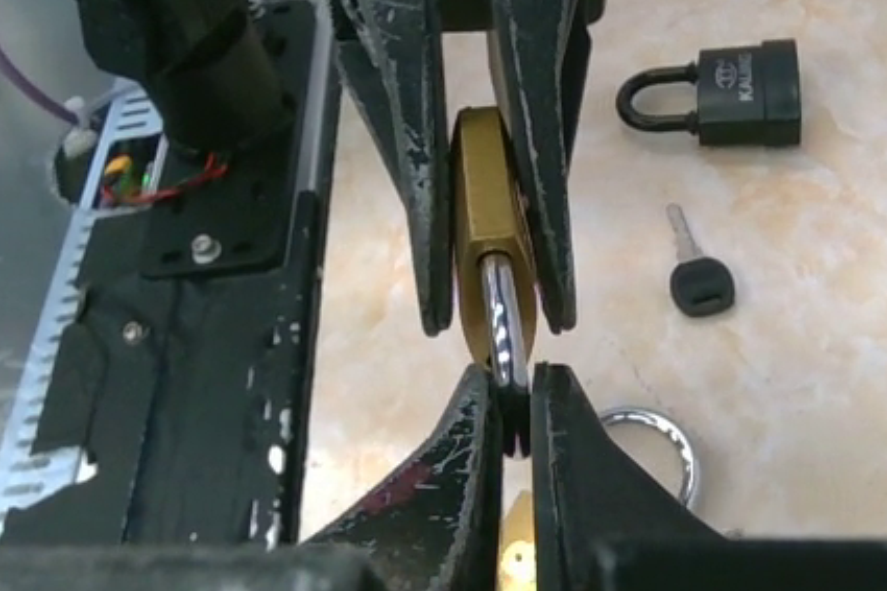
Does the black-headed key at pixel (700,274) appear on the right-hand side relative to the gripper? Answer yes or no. yes
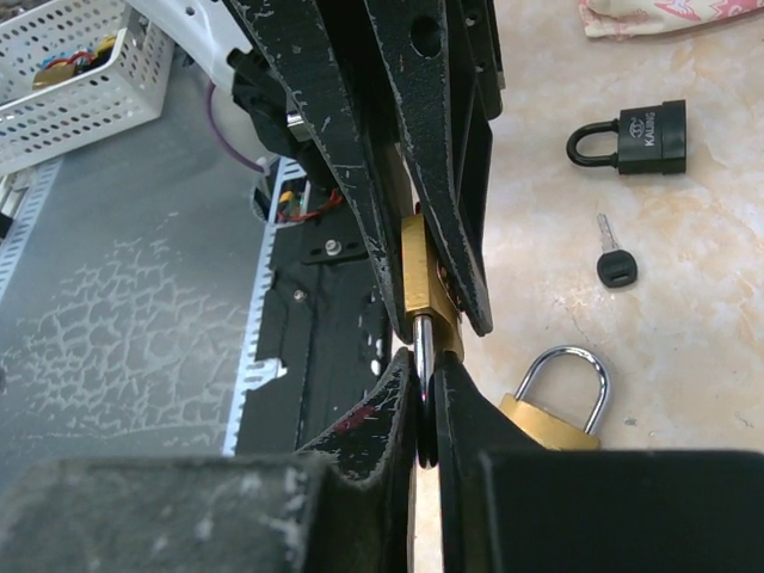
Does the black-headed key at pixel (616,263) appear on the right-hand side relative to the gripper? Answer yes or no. yes
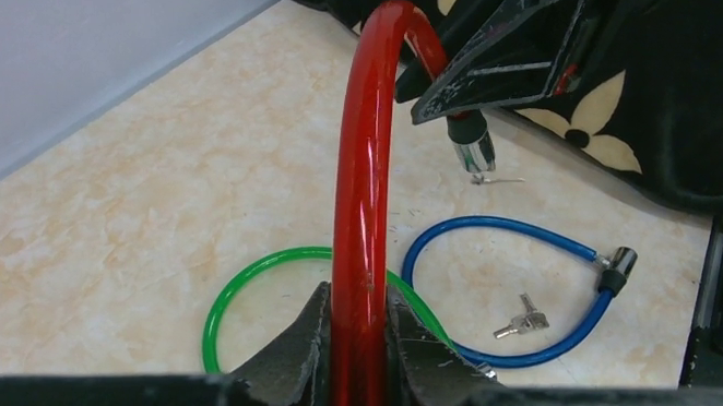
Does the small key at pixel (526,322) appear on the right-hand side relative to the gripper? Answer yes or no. yes
